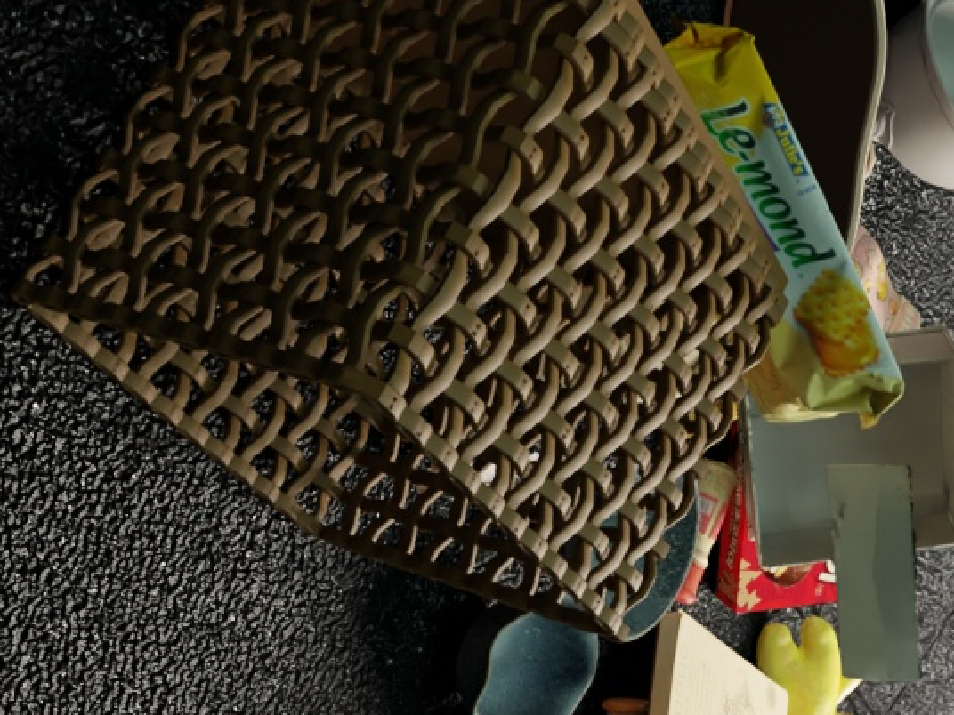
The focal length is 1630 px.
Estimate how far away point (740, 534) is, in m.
1.310
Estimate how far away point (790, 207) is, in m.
0.918
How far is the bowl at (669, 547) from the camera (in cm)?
112.9
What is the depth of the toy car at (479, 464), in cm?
100.3
